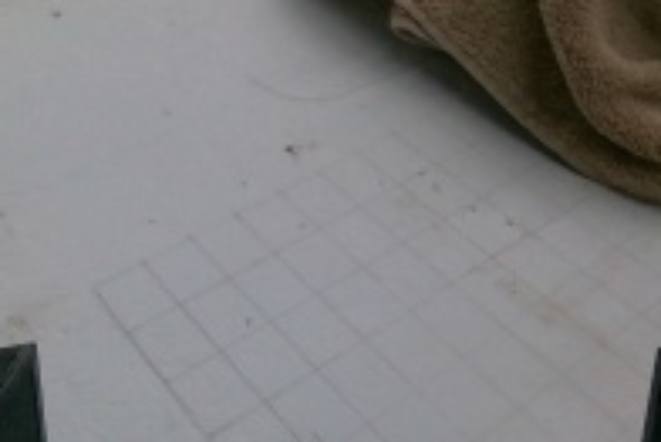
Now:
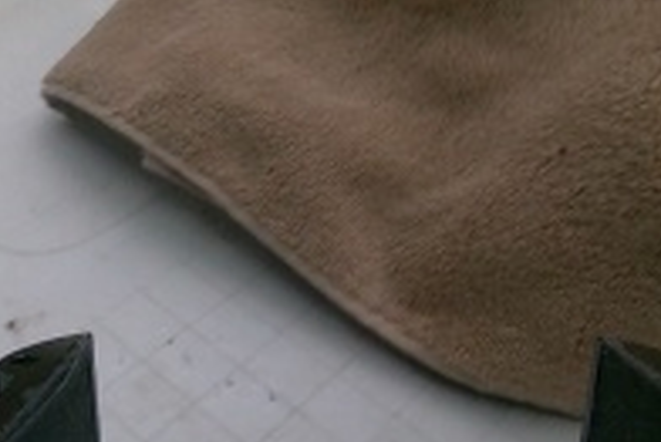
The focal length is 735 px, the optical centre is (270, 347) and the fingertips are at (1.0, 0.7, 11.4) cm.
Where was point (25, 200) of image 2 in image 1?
[293, 59]
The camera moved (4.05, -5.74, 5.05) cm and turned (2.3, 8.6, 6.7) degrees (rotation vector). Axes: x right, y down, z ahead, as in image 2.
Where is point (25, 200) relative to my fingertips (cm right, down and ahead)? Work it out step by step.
Same point in image 1: (293, 59)
Lens distortion: small
With the camera's turn undone = (293, 59) rotated by (-2.3, -8.6, -6.7) degrees = (151, 96)
Shift in x = 151 − 25 = 126 px
Pixels from centre = 151 − 270 = -119 px
Depth = (focal length × move right − pixels from centre × move ahead) ÷ shift = (735 × 4.05 − (-119) × 5.05) ÷ 126 = (2976.75 − (-600.95)) ÷ 126 = 3577.7 ÷ 126 = 28.4 cm
Right of the camera = (x − centre x) × depth ÷ focal length = (25 − 270) × 28.4 ÷ 735 = -9.5 cm
Down from the camera = (y − centre y) × depth ÷ focal length = (200 − 347) × 28.4 ÷ 735 = -5.7 cm
Offset = (right, down, depth) − fingertips = (-9.5, -5.7, 28.4) − (1.0, 0.7, 11.4) = (-10.5, -6.4, 17.0) cm
Is that point where the fingertips would close? no
